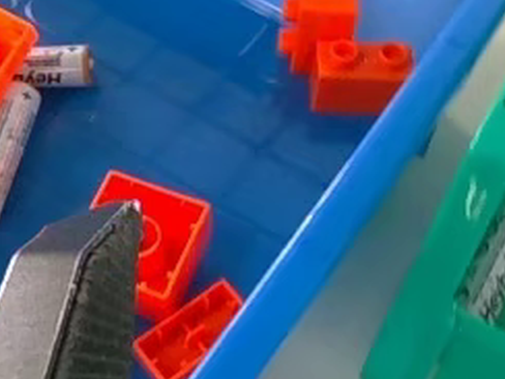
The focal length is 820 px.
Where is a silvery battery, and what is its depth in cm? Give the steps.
Location: (63, 67)
Endpoints: (23, 65), (92, 65)
Size in the image = 92 - 23 = 69 px
Physical size ~ 2.2 cm
Depth = focal length * physical size / size in the image = 820 * 2.2 / 69 = 26.1 cm
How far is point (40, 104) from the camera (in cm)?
25.8
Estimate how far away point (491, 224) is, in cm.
18.5
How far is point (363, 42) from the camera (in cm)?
26.4
